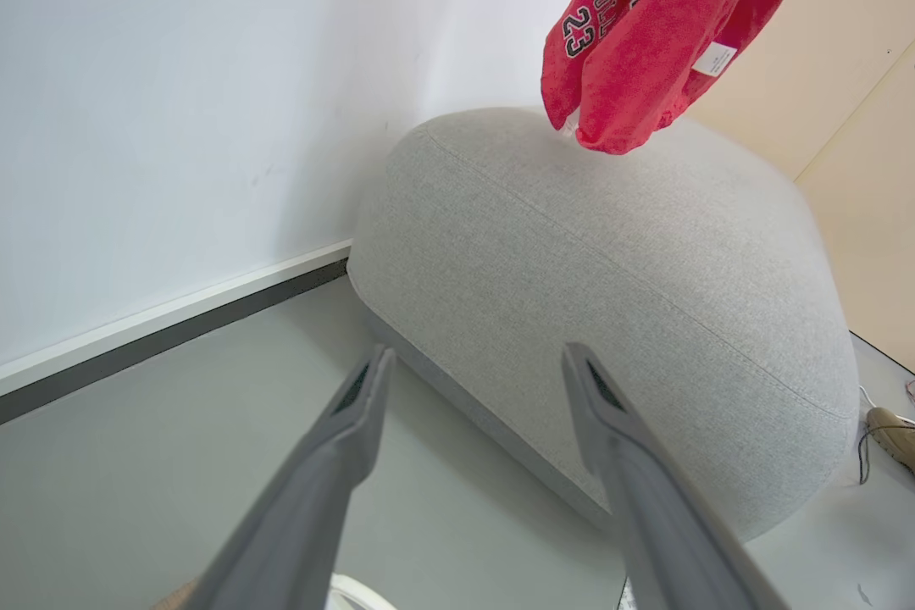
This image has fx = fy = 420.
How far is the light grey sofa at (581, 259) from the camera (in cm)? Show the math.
Actual size ≈ 52.8 cm
Opposite edges: (422, 124), (835, 476)
Size in the image = √((835 - 422)² + (476 - 124)²) = 543 px
Distance = focal length × actual size / size in the image = 420 × 52.8 / 543 = 40.8 cm
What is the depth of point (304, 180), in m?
0.530
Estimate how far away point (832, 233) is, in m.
1.316
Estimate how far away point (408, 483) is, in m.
0.506
